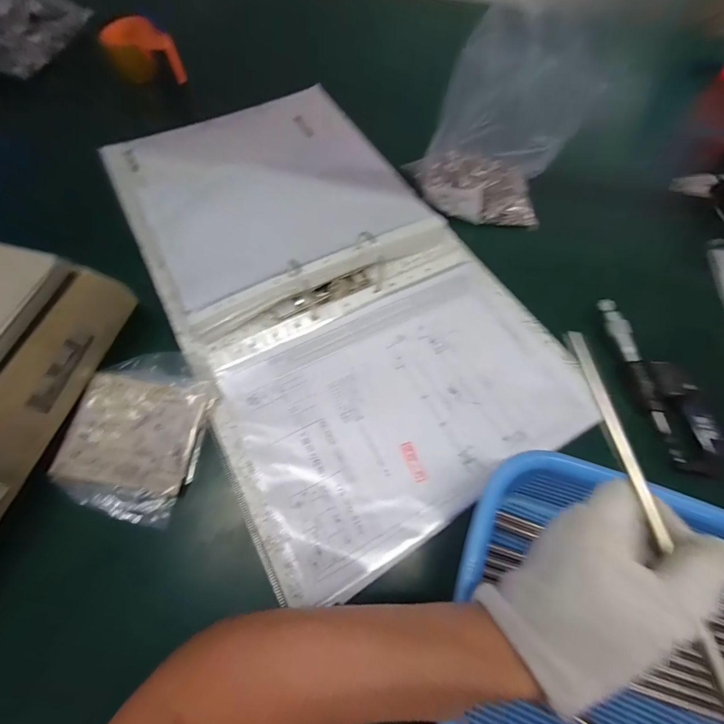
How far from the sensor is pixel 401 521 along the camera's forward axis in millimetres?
295

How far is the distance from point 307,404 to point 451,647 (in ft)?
0.687

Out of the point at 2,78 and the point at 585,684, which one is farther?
the point at 2,78

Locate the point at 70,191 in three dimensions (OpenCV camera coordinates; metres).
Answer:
(-0.585, -0.340, 0.705)

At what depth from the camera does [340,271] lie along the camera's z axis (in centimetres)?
39.6

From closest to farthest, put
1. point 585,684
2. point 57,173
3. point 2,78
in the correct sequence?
point 585,684 → point 2,78 → point 57,173

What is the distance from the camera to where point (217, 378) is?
0.346 metres

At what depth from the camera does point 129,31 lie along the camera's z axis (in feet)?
1.650

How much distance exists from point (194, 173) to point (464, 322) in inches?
15.33

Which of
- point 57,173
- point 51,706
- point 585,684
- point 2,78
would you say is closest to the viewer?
point 585,684

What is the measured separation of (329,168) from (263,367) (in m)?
0.329

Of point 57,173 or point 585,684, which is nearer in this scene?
point 585,684

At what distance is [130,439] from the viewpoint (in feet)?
1.016

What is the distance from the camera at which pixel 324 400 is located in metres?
0.342

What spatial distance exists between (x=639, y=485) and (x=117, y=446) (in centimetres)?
37.7

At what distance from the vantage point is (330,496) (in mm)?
302

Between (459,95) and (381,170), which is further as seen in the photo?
(381,170)

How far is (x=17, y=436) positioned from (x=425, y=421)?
0.324 metres

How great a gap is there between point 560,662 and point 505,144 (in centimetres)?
46.6

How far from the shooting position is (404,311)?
388 mm

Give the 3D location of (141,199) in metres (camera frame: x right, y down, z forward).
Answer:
(-0.262, -0.193, 0.421)

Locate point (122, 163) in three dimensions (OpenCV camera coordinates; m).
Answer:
(-0.319, -0.264, 0.469)

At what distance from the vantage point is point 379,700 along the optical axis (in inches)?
7.17
